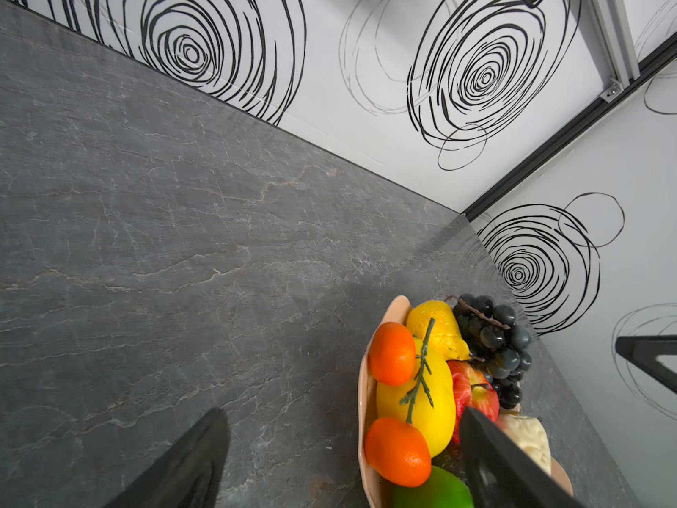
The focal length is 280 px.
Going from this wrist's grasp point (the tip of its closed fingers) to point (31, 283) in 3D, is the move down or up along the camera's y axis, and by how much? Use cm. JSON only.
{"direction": "up", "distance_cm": 3.6}

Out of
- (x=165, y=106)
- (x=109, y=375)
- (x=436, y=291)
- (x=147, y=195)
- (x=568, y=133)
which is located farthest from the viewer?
(x=568, y=133)

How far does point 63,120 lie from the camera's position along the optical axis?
250mm

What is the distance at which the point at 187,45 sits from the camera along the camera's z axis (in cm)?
38.9

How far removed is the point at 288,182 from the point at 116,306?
24.6 centimetres

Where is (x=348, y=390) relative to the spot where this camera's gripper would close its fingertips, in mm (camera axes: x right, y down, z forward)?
(8, 67, 169)

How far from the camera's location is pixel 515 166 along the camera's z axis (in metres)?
0.752

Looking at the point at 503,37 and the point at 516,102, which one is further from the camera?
the point at 516,102

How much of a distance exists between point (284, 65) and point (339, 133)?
0.480ft

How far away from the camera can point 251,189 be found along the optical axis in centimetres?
34.0

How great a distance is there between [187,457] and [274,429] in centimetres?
15.7

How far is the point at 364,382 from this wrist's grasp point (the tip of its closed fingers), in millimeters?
107

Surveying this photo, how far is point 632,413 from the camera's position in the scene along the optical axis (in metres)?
0.535

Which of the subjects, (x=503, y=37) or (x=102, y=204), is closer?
(x=102, y=204)

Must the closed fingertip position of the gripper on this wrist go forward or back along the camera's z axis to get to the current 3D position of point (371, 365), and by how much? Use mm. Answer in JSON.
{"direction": "forward", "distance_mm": 109}

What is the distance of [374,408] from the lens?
206 mm

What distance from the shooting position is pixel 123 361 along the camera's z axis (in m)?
0.181

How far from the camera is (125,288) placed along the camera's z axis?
20.5cm

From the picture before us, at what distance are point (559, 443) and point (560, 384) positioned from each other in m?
0.164

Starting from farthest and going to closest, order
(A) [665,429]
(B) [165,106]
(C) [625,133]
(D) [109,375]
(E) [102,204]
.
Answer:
(C) [625,133] → (A) [665,429] → (B) [165,106] → (E) [102,204] → (D) [109,375]

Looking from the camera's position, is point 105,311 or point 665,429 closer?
point 105,311

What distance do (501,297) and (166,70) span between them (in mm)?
721

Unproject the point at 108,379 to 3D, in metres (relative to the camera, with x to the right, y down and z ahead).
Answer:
(-0.137, 0.070, 0.172)

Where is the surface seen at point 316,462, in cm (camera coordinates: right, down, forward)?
(-1.6, 14.7, 21.2)

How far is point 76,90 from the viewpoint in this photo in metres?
0.275

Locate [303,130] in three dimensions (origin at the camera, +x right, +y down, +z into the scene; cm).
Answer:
(-6.3, -21.0, 52.1)

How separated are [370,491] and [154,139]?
0.345 metres
